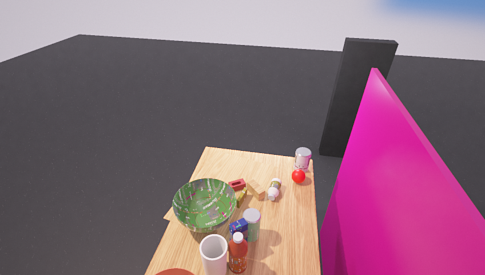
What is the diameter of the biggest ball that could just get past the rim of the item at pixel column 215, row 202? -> 23.9cm.
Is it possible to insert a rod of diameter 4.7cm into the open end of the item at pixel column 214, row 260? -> Yes.
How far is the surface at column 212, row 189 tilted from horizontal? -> 59 degrees.
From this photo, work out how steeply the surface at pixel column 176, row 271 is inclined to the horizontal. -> 85 degrees.
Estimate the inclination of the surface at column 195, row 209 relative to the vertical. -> 48 degrees.
